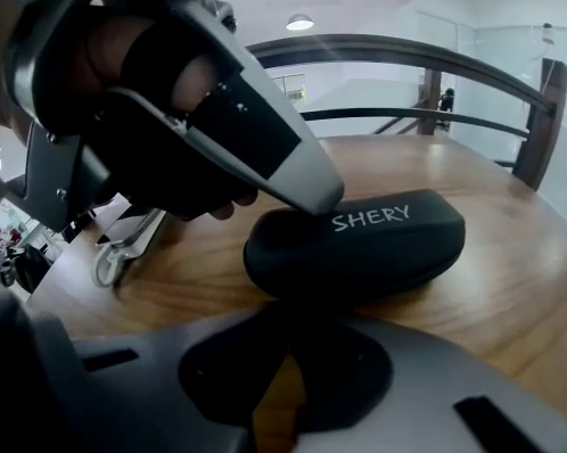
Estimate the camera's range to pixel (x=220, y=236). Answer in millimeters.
Approx. 183 mm.

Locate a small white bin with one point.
I'd need a view that shows the small white bin, and this one doesn't.

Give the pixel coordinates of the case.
(x=376, y=244)

